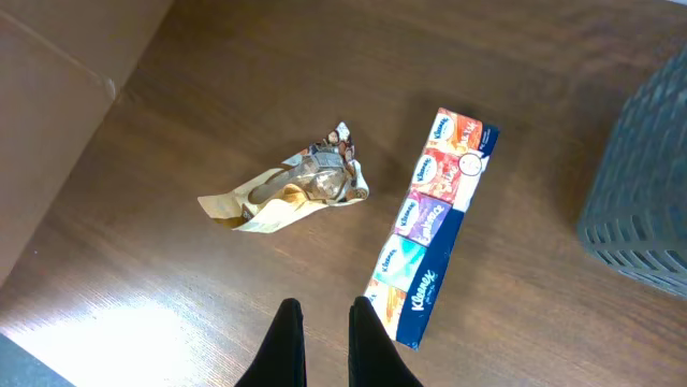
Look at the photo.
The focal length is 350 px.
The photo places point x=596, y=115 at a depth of 44.2 centimetres.
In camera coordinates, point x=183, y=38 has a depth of 56.1 centimetres.
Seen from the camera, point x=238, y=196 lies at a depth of 47.1 centimetres.
